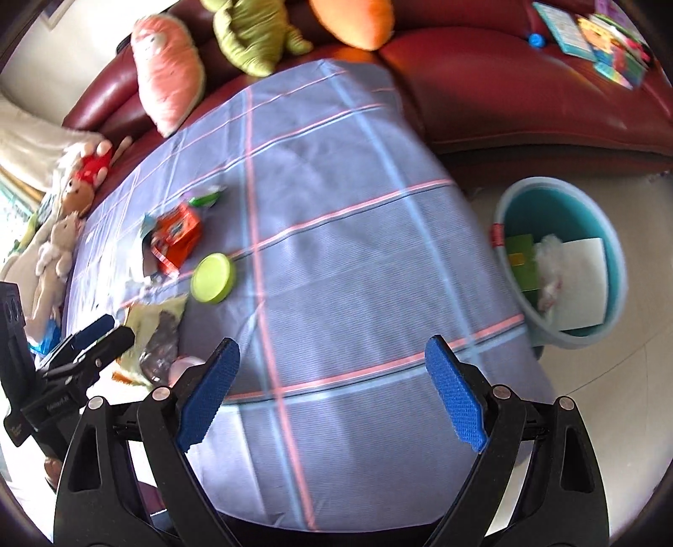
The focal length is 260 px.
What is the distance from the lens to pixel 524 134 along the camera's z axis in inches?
15.38

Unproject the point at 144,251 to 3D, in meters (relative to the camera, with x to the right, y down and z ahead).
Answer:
(-0.245, -0.025, 0.271)

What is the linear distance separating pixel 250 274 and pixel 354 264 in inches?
4.26

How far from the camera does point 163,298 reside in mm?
284

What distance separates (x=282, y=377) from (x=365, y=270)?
11.7cm

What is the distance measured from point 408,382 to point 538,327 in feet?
0.539

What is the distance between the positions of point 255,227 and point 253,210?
2.6 cm

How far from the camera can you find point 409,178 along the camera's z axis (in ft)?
0.798

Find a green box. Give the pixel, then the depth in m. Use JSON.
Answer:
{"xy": [519, 261], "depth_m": 0.285}

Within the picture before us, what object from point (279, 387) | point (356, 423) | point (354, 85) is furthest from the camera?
point (354, 85)

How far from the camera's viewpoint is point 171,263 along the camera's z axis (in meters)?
0.270

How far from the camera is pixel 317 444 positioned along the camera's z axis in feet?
0.584

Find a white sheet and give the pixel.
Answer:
[582,282]

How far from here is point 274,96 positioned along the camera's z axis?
1.301 feet

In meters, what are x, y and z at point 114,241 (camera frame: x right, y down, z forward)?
(-0.458, -0.062, 0.396)

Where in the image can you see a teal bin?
(609,235)

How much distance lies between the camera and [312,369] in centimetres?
20.3

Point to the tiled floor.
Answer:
(609, 399)

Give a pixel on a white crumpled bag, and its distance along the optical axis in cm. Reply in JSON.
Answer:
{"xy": [551, 269], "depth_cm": 26.4}

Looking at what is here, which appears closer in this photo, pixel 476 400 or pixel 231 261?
pixel 476 400

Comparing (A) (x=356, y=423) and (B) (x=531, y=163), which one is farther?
(B) (x=531, y=163)

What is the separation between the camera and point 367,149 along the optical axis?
0.273 meters
